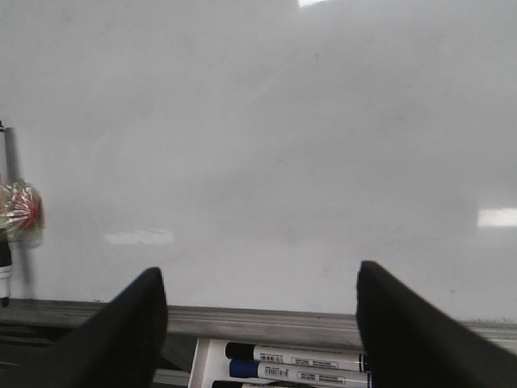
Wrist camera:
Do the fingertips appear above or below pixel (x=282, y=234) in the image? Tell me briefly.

The fingertips appear below pixel (x=282, y=234) in the image.

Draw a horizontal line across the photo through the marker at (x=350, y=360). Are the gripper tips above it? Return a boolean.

True.

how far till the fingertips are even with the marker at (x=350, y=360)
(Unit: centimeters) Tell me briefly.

Close to 9.0cm.

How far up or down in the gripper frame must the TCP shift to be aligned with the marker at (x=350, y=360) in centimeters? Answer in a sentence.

Go 11.3cm down.

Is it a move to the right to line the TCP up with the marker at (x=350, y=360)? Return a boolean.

True

